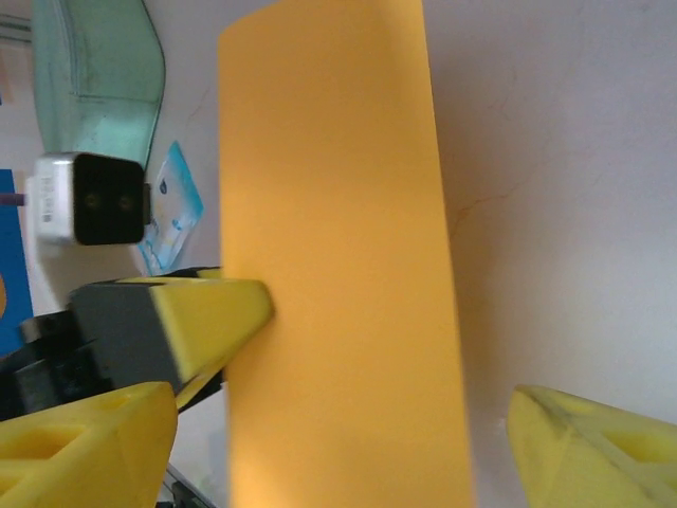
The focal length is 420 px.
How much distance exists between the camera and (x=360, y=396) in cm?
13.5

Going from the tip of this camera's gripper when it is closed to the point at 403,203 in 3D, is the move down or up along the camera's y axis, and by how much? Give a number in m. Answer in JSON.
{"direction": "up", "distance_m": 0.049}

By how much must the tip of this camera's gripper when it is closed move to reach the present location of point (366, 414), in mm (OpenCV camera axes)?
(8, 18, 40)

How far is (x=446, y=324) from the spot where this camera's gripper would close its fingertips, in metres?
0.043

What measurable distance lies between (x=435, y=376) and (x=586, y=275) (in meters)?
0.068

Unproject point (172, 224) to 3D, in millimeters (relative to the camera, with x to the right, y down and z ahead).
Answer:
(-173, -31, 439)

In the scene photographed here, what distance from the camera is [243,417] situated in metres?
0.163

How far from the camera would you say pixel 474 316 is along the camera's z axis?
0.180 m

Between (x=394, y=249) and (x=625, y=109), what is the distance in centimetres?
8.5

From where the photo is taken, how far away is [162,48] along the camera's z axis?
43.4 centimetres

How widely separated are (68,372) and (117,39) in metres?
0.378

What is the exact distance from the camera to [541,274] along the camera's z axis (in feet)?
0.511

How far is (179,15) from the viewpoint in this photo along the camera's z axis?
1.280ft

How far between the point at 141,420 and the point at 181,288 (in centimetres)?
7.0

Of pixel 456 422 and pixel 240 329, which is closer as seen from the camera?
pixel 456 422

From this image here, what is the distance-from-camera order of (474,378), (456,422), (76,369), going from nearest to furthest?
(456,422)
(76,369)
(474,378)

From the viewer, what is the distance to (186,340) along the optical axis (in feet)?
0.461

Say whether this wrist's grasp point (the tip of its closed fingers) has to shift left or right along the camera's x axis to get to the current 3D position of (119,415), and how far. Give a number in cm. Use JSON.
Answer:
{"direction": "left", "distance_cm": 4.0}

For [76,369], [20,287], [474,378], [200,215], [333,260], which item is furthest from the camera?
[20,287]

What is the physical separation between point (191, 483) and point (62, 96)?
19.00 inches

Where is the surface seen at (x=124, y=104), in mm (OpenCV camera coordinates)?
(-225, -159, 437)

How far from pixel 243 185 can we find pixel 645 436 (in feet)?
0.463

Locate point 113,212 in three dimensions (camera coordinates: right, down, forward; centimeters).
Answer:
(-10.6, -2.0, 19.7)

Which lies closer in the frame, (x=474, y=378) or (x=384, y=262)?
(x=384, y=262)

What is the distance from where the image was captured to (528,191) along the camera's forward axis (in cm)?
15.6

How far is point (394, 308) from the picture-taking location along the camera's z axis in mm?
129

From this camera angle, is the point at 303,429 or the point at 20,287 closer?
the point at 303,429
